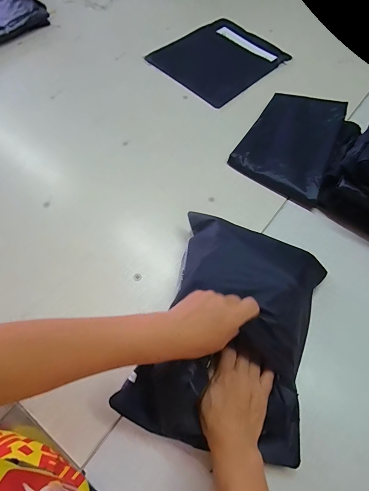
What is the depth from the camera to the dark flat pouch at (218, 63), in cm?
84.3
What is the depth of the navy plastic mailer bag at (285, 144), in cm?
66.0
